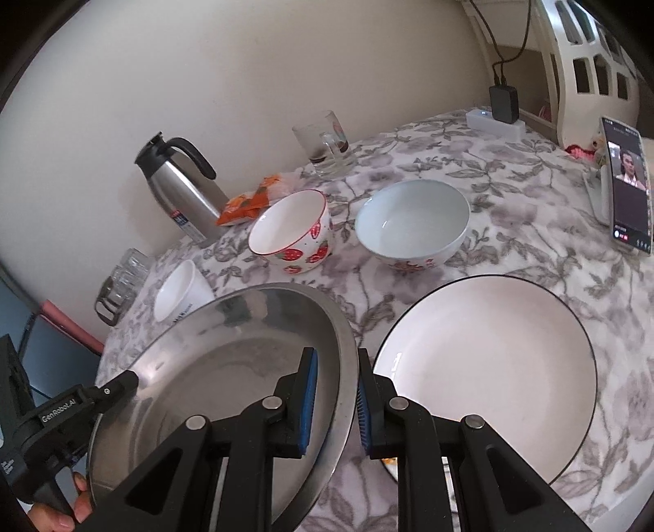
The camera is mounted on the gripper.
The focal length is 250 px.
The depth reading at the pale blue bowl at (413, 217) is 25.9 cm.
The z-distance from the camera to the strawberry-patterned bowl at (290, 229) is 35.8 cm.
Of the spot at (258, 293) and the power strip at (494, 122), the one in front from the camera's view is the spot at (258, 293).
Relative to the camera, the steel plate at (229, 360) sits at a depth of 17.6 cm.
